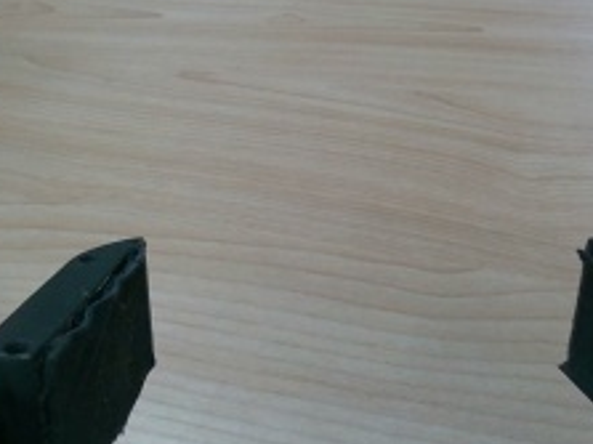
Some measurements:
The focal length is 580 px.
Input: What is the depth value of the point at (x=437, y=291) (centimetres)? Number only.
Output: 18.8
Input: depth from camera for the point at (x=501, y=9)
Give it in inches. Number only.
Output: 11.8
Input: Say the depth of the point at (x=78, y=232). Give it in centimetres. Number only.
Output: 22.3
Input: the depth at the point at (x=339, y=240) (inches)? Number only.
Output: 8.1
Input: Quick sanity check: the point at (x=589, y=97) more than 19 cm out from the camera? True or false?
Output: true
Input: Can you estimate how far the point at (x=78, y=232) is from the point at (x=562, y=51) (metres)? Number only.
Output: 0.229
